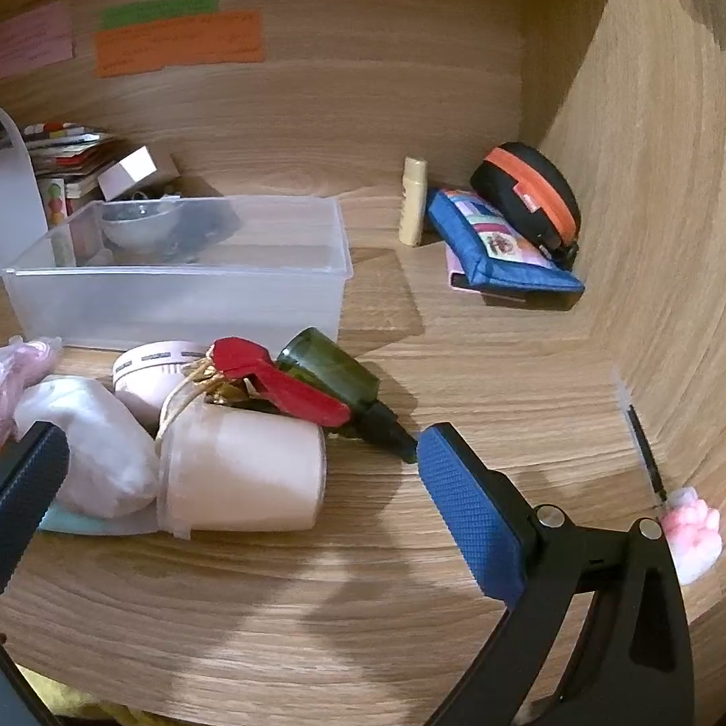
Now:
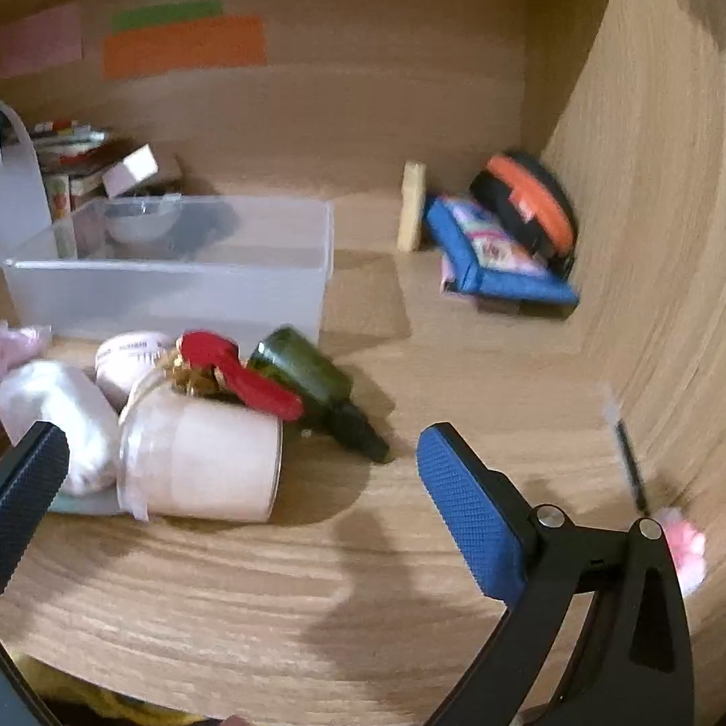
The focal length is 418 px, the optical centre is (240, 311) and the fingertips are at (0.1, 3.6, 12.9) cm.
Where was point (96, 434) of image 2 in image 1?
[130, 454]
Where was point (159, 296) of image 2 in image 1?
[171, 300]
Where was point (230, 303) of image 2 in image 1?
[243, 305]
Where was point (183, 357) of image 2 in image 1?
[216, 367]
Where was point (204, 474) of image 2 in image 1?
[247, 487]
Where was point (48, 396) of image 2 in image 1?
[73, 416]
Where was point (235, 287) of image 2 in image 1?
[247, 288]
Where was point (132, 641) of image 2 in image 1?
[182, 665]
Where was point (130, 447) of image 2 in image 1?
[170, 466]
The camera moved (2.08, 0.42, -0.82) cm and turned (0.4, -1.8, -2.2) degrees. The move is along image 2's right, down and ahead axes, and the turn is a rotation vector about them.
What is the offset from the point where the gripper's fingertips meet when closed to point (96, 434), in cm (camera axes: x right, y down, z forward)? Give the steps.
Same point in image 1: (130, 454)
Lens distortion: too large to triangulate
Estimated depth ≈ 16.3 cm
Right of the camera ≈ -6.1 cm
Down from the camera ≈ 5.2 cm
From the fingertips = (right, down, depth) - fingertips = (-6.1, 5.2, 16.3) - (0.1, 3.6, 12.9) = (-6.2, 1.6, 3.4) cm
Would closing now pinch that exact spot? no
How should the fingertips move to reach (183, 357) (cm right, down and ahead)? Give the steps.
Same point in image 1: (216, 367)
Lens distortion: small
Corrected for the turn = (216, 367) rotated by (-0.4, 1.8, 2.2) degrees = (227, 369)
Disparity in x = 227 - 183 = 44 px
Pixels from centre = 227 - 240 = -13 px
Depth = (focal length · move right - pixels from centre · move ahead) / disparity = (418 · 2.08 - (-13) · (-0.82)) / 44 = (869.44 - 10.66) / 44 = 858.78 / 44 = 19.5 cm
Right of the camera = (x - centre x) · depth / focal length = (183 - 240) · 19.5 / 418 = -2.7 cm
Down from the camera = (y - centre y) · depth / focal length = (357 - 311) · 19.5 / 418 = 2.1 cm
From the fingertips = (right, down, depth) - fingertips = (-2.7, 2.1, 19.5) - (0.1, 3.6, 12.9) = (-2.8, -1.5, 6.6) cm
Would closing now pinch that exact spot? no
